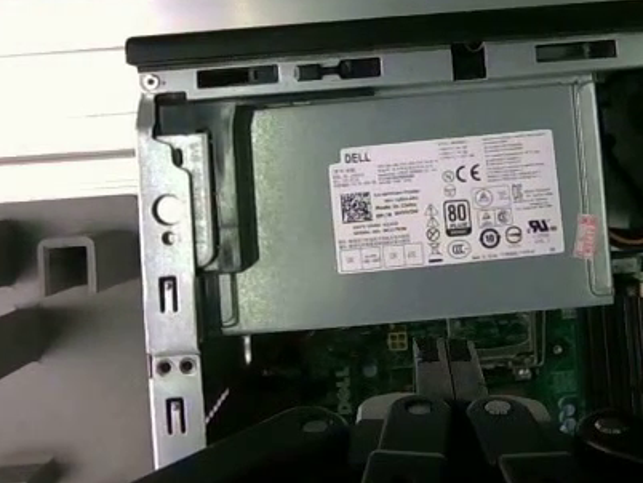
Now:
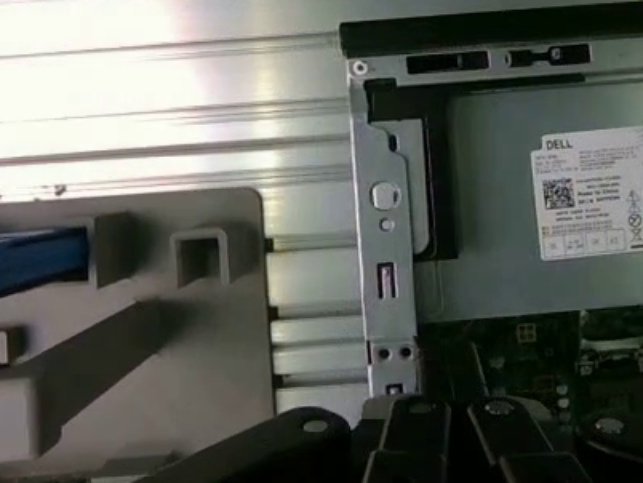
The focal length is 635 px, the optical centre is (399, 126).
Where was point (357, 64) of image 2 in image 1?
[147, 78]
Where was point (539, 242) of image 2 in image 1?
[336, 256]
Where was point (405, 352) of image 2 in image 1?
[186, 366]
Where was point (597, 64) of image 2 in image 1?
[387, 78]
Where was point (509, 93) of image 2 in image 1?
[308, 106]
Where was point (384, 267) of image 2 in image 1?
[166, 281]
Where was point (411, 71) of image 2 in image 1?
[201, 85]
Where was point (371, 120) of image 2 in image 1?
[157, 135]
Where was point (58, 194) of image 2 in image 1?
out of view
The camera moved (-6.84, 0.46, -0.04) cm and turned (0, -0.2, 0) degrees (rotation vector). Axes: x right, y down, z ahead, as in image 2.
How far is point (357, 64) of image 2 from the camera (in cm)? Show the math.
Match in image 1: (147, 78)
Lens distortion: small
Corrected for the turn = (147, 78) rotated by (0, 0.2, 0) degrees = (150, 78)
Shift in x = 150 - 357 = -207 px
Pixels from centre = 150 - 399 = -249 px
Depth = (focal length × move right - pixels from centre × move ahead) / shift = (635 × (-6.84) - (-249) × (-0.04)) / (-207) = (-4343.4 - 9.96) / (-207) = -4353.36 / (-207) = 21.0 cm
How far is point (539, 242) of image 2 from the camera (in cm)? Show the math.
Match in image 1: (336, 256)
Lens distortion: small
Corrected for the turn = (336, 256) rotated by (0, 0.2, 0) degrees = (338, 256)
Shift in x = 338 - 539 = -201 px
Pixels from centre = 338 - 399 = -61 px
Depth = (focal length × move right - pixels from centre × move ahead) / shift = (635 × (-6.84) - (-61) × (-0.04)) / (-201) = (-4343.4 - 2.44) / (-201) = -4345.84 / (-201) = 21.6 cm
